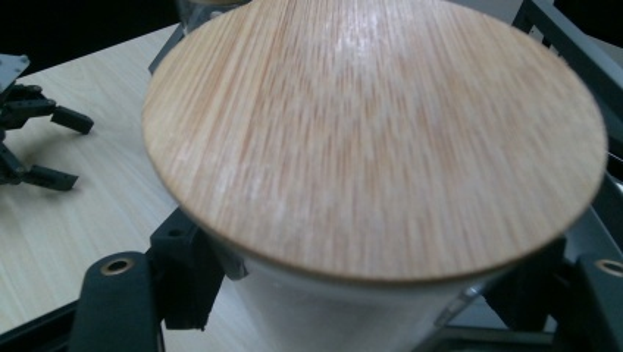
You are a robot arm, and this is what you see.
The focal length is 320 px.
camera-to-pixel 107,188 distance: 13 inches.
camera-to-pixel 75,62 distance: 20 inches.
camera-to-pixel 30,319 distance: 10 inches.
